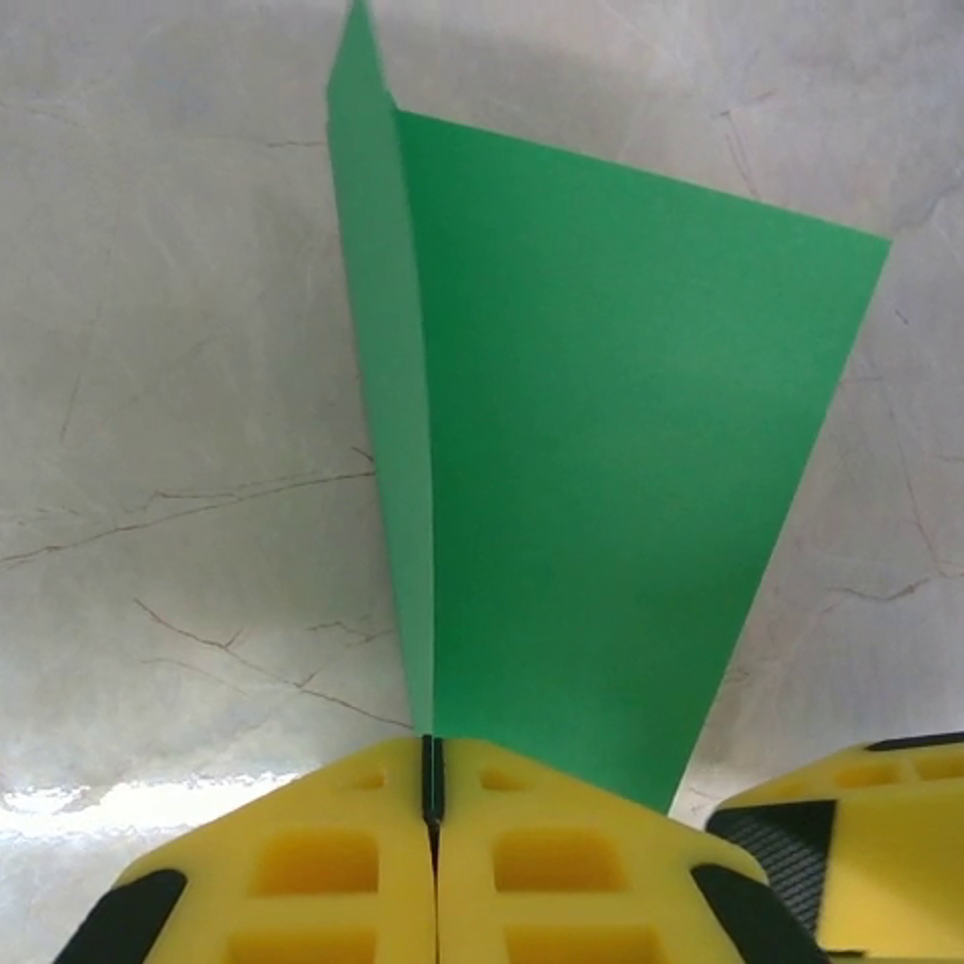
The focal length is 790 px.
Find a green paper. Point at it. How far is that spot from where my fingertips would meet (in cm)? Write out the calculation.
Where the fingertips would meet: at (435, 783), depth: about 9.3 cm
Green paper: at (607, 346), depth: about 14.1 cm
Forward = object depth - fingertip depth = 14.1 - 9.3 = 4.8 cm
Right of the fingertips: about 3.1 cm
Down from the fingertips: about -6.0 cm
Straight-line distance = sqrt(forward^2 + right^2 + down^2) = sqrt(4.8^2 + 3.1^2 + (-6.0)^2) = 8.3 cm
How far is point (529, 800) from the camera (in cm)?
7.3
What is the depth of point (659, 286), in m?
0.143
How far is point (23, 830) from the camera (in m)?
0.122
